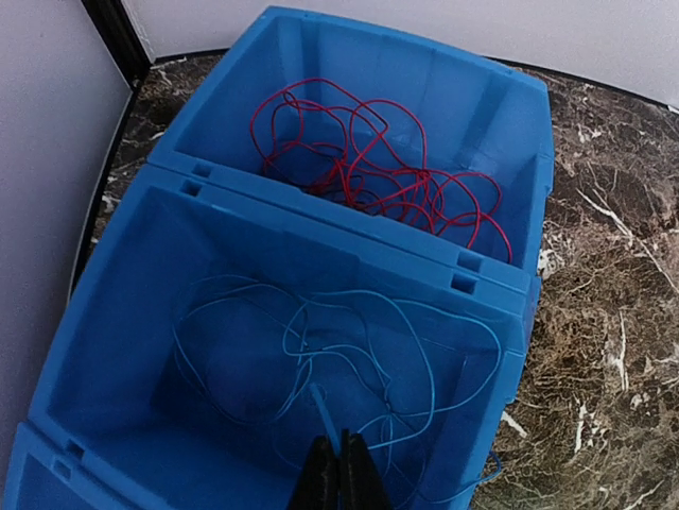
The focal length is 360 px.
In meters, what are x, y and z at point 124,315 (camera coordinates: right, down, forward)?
(-0.115, 0.032, 0.179)

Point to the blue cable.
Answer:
[424, 319]

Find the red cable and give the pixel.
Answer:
(361, 159)

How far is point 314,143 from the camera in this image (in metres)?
0.30

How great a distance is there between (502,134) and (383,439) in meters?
0.23

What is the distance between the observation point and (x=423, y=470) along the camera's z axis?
21.6 cm

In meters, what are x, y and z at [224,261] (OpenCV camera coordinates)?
(-0.077, 0.004, 0.257)

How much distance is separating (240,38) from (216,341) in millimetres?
212

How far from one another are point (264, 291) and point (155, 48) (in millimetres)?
360

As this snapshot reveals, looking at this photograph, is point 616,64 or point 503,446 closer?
point 503,446

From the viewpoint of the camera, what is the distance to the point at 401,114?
0.27m

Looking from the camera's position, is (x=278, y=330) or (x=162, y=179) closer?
(x=162, y=179)

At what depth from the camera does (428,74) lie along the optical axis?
0.23 m

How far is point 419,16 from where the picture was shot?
1.120ft

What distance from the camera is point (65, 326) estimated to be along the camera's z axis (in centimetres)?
14.4

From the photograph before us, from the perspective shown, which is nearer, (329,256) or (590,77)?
(329,256)

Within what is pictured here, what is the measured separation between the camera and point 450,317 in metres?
0.17

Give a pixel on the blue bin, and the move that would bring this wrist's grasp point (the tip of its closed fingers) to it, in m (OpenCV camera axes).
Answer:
(318, 239), offset (-0.007, -0.061, 0.064)

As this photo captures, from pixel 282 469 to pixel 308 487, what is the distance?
181mm

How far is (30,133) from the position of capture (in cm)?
23.9
